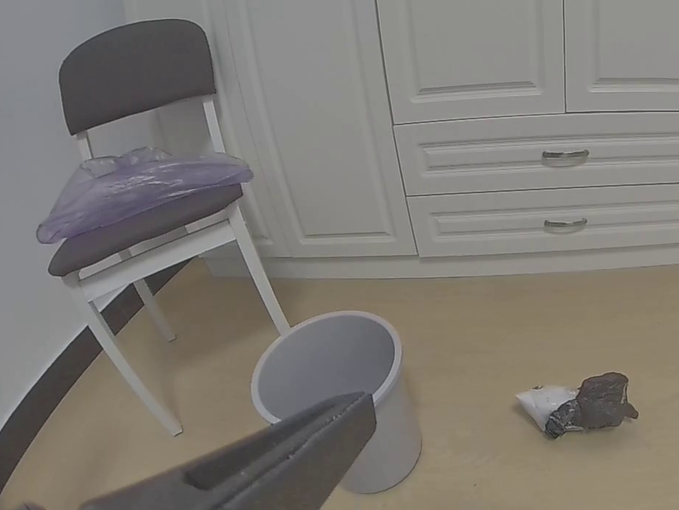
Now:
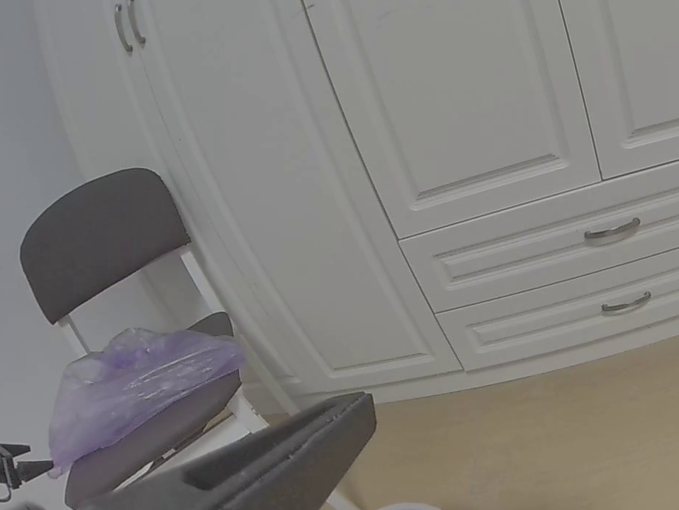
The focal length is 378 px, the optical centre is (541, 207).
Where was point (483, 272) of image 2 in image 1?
[455, 168]
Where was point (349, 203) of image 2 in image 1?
[362, 86]
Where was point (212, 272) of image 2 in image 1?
[225, 126]
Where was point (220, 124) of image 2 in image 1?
[272, 0]
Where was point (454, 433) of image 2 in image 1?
[397, 307]
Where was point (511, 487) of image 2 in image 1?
[436, 351]
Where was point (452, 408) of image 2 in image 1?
[400, 289]
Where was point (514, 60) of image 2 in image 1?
[519, 3]
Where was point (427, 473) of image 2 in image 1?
hidden
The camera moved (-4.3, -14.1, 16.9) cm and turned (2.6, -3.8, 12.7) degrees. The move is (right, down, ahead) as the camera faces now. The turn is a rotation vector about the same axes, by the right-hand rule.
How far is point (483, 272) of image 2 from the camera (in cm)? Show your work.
Match in image 1: (455, 168)
Lens distortion: small
Without the rotation = (455, 168) rotated by (-2.6, 3.8, -12.7) degrees = (477, 202)
Disparity in y = 202 - 272 = -70 px
Pixels from centre = 202 - 207 = -5 px
Depth = (focal length * move down - pixels from centre * move ahead) / disparity = (378 * (-14.1) - (-5) * 16.9) / (-70) = (-5329.8 - (-84.5)) / (-70) = -5245.3 / (-70) = 74.9 cm
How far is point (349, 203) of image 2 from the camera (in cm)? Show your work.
Match in image 1: (362, 86)
Lens distortion: too large to triangulate
Depth ≈ 65.8 cm
